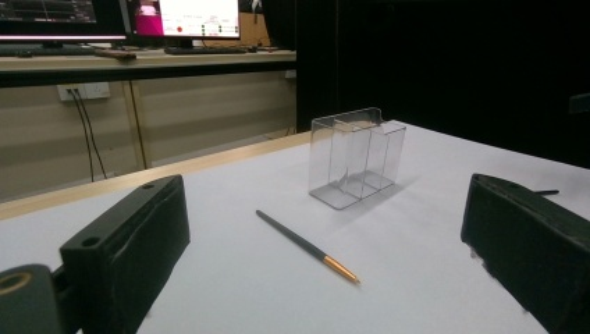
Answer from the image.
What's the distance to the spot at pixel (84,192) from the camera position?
It's roughly 42.4 cm from the lens.
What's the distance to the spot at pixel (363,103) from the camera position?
It's roughly 144.4 cm from the lens.
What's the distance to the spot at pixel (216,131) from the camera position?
It's roughly 174.5 cm from the lens.
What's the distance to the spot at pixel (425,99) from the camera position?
It's roughly 114.4 cm from the lens.
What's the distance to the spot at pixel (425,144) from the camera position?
It's roughly 60.5 cm from the lens.
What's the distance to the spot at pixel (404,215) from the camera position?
It's roughly 36.6 cm from the lens.
